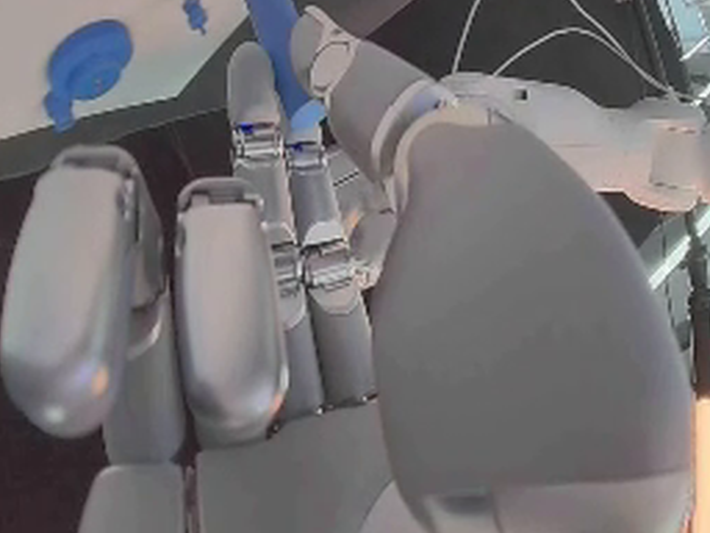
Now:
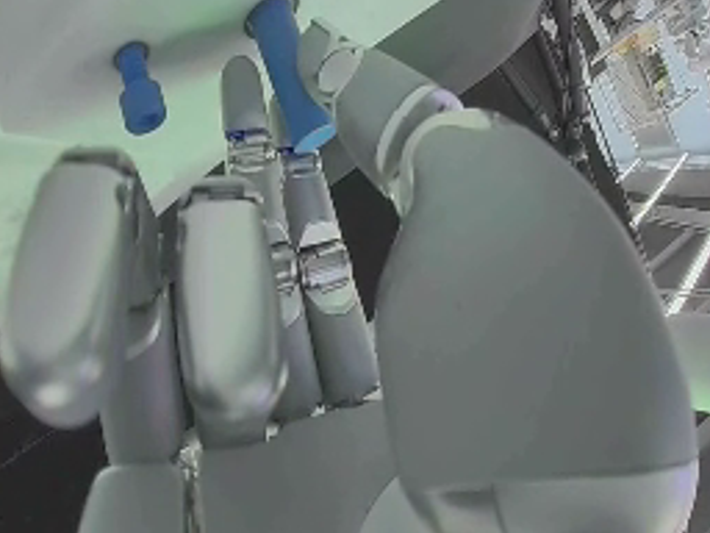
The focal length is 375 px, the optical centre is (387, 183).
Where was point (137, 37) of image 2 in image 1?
out of view
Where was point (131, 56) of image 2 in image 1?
out of view
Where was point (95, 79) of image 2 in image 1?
out of view
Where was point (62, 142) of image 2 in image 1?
out of view
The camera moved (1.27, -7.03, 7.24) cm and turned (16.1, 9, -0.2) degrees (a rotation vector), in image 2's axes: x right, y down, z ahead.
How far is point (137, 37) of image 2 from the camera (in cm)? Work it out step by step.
In image 1: out of view, so can't triangulate
Estimated depth ≈ 9.7 cm
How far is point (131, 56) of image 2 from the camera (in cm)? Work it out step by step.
In image 1: out of view, so can't triangulate
Estimated depth ≈ 9.5 cm
